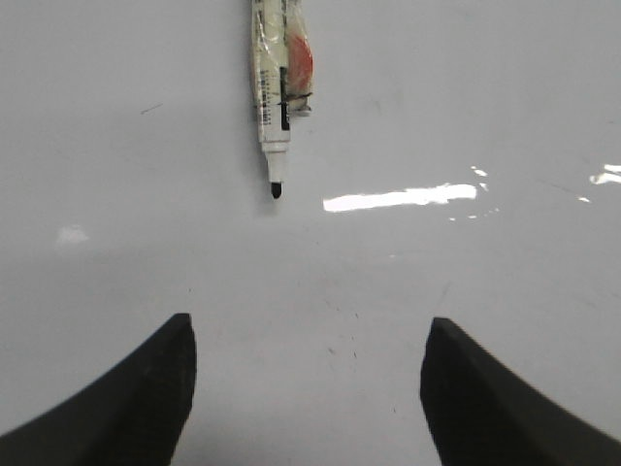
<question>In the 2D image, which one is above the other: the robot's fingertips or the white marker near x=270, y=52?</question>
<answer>the white marker near x=270, y=52</answer>
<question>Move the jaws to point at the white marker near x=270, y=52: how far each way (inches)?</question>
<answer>left 0.6 inches, then up 2.5 inches</answer>
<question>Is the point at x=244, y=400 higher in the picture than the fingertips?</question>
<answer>no</answer>
